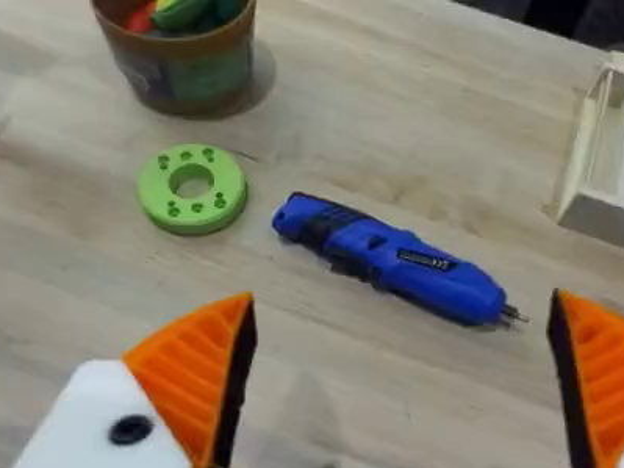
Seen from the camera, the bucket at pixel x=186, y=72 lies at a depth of 49.7 centimetres.
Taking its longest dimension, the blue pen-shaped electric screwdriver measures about 22.1 centimetres.
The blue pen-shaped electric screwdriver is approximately 4.9 centimetres in width.
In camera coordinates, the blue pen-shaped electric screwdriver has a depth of 46.4 centimetres.
